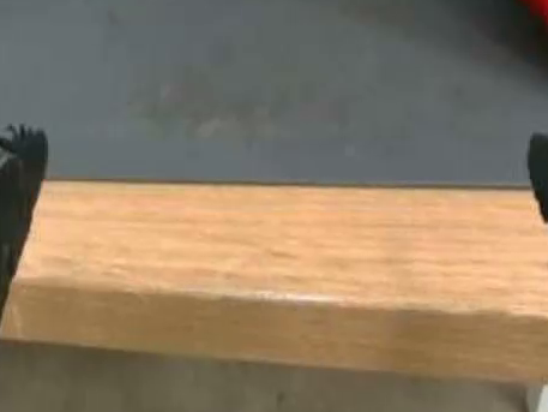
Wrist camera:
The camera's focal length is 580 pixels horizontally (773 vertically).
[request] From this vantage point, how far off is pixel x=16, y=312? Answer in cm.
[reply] 21.0 centimeters
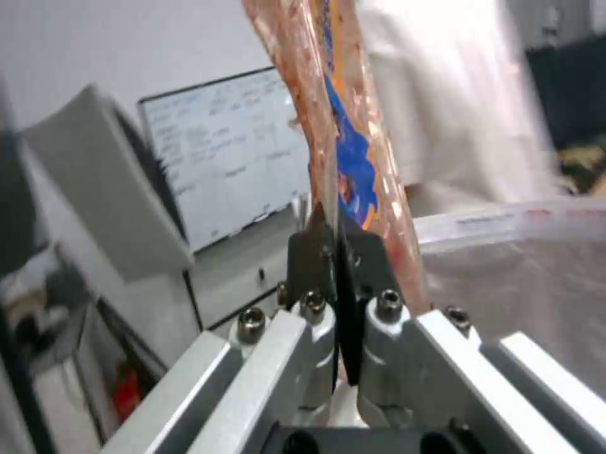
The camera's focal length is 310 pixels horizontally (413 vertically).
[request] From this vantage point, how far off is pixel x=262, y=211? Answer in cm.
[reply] 295.6 centimeters
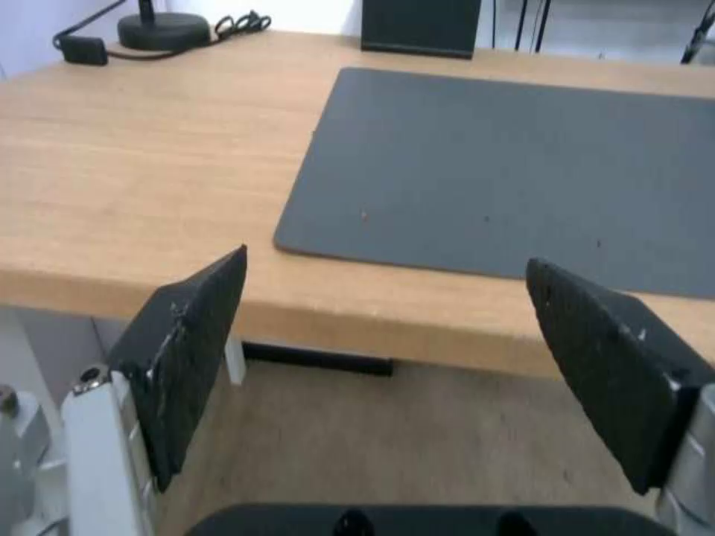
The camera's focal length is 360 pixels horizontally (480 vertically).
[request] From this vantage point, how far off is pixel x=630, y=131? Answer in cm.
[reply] 41.5 centimeters
